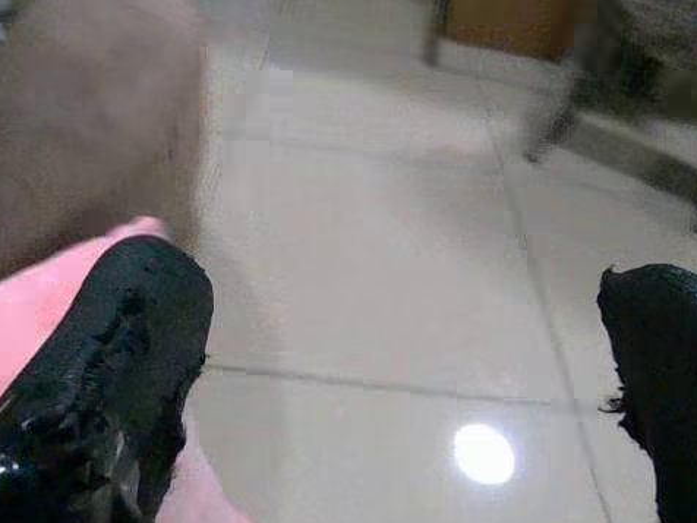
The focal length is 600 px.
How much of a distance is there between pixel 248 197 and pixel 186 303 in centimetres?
93.7

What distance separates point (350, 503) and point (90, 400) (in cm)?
64.3

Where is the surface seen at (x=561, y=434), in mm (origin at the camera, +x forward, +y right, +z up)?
(768, 272, -220)

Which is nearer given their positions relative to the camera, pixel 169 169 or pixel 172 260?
pixel 172 260

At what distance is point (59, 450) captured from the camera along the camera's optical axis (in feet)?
0.197

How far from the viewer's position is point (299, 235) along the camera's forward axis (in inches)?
37.82

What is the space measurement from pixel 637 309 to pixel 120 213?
46.4cm

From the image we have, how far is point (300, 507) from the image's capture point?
25.35 inches

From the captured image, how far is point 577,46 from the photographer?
108.2 cm

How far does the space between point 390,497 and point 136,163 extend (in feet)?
1.450

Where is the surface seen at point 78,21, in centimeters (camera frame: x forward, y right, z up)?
(52.3, -24.0, 21.3)

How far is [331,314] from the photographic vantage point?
2.796 ft

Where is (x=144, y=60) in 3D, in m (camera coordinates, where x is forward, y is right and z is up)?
(0.538, -0.186, 0.183)

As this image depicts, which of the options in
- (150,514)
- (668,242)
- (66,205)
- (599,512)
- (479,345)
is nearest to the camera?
(150,514)

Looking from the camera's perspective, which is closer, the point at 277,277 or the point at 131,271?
the point at 131,271

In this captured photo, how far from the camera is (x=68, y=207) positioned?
1.387ft

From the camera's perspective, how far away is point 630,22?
98.2 cm

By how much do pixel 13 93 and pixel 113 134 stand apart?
7.2 cm

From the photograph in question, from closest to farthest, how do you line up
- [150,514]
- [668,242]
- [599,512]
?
[150,514], [599,512], [668,242]

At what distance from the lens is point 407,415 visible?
75.3 cm

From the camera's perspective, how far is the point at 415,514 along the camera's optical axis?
661 mm

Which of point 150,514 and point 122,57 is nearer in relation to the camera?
point 150,514
